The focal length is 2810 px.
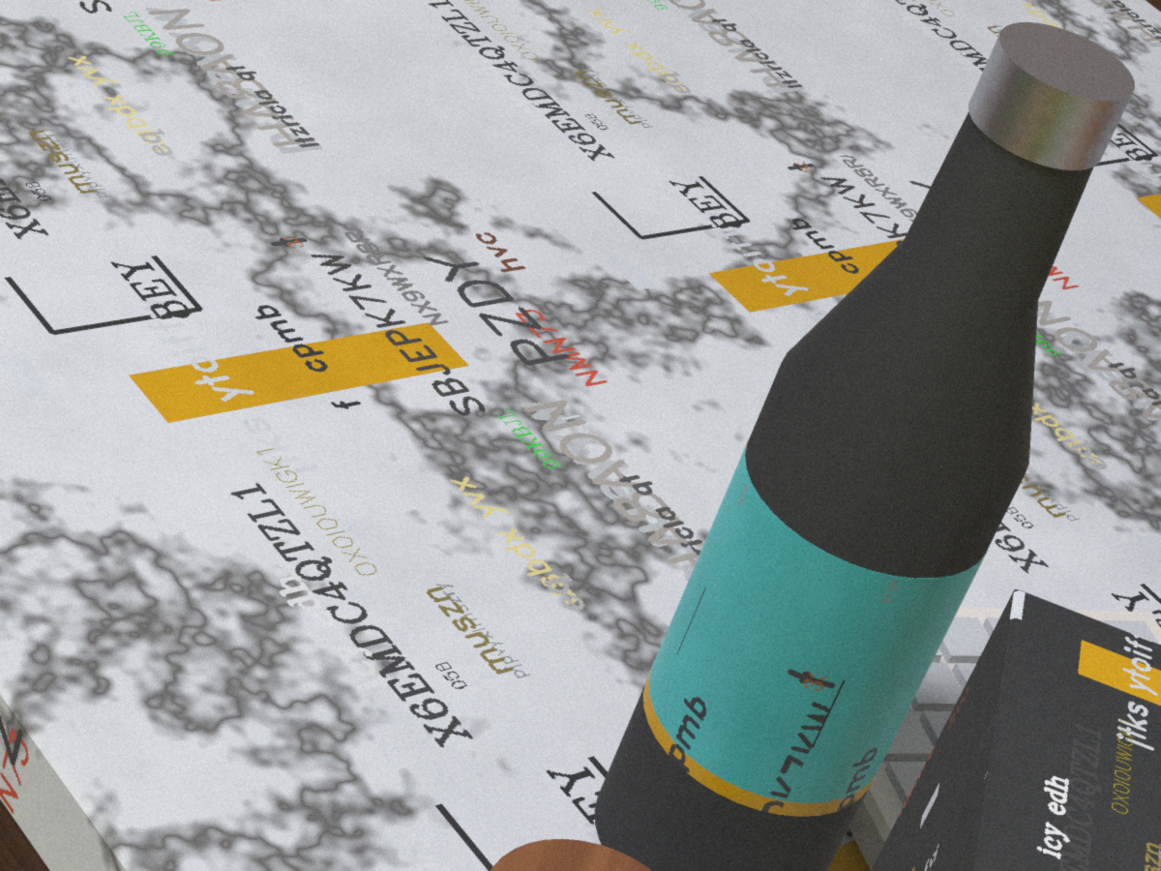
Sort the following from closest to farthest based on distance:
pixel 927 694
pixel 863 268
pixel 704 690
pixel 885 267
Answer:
1. pixel 885 267
2. pixel 704 690
3. pixel 927 694
4. pixel 863 268

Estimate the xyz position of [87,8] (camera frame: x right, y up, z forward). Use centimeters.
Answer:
(-16.6, 14.4, 94.7)

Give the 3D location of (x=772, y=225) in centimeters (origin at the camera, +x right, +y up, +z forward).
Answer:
(6.6, 7.2, 97.0)

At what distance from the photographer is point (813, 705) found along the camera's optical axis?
64.2cm

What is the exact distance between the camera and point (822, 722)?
64.5cm

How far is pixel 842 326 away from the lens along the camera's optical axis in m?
0.61

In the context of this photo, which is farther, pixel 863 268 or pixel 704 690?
pixel 863 268

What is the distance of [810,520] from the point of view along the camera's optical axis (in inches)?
24.36

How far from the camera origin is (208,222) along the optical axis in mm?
865

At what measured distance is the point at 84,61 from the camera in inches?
36.16

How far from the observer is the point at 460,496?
79.2 centimetres

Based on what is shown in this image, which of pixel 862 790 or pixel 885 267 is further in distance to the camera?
pixel 862 790

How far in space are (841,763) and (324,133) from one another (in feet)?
1.17

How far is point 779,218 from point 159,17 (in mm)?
223

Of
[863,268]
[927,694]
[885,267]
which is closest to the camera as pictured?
[885,267]

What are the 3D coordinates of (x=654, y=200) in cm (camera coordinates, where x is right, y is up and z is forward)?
(2.5, 8.0, 95.9)

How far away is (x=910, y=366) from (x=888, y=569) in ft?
0.16

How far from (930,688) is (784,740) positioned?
0.391 ft

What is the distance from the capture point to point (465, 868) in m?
0.67

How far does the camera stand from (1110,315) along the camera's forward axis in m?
0.99

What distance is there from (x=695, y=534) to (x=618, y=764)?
13.4cm

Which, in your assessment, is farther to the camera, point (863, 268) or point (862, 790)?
point (863, 268)

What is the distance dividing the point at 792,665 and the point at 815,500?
43mm
